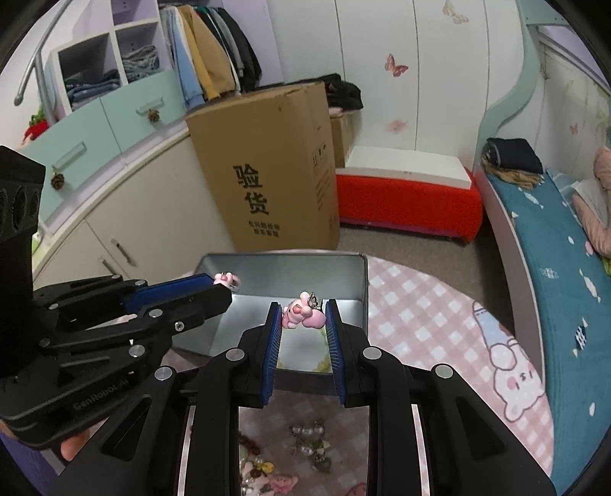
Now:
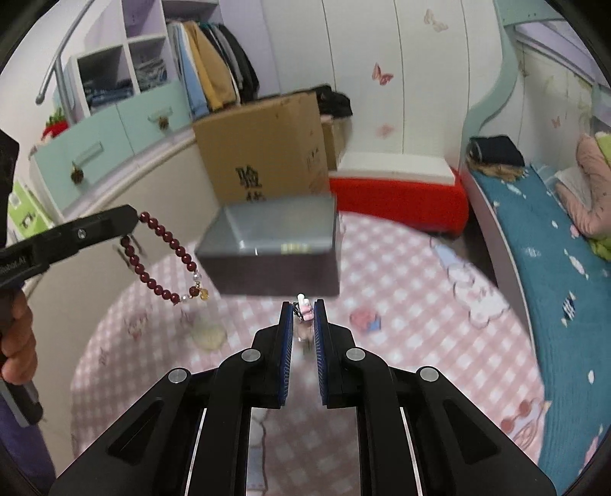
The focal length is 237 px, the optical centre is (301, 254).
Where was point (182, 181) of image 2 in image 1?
[174, 181]
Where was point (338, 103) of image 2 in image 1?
[347, 94]
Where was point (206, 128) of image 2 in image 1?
[201, 120]
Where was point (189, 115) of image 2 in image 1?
[183, 106]
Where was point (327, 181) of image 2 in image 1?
[334, 180]
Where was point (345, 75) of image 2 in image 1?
[356, 65]
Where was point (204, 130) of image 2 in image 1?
[199, 124]
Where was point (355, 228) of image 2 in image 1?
[382, 283]
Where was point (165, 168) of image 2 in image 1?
[155, 167]
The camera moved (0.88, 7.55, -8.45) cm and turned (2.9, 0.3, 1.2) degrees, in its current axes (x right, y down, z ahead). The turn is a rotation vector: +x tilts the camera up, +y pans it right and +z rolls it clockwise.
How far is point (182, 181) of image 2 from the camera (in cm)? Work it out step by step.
Same point in image 1: (174, 181)
Lens distortion: too large to triangulate
Estimated depth ≈ 86.0 cm
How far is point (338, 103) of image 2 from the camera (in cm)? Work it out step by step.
Same point in image 1: (347, 94)
Lens distortion: too large to triangulate
Estimated depth ≈ 103.4 cm
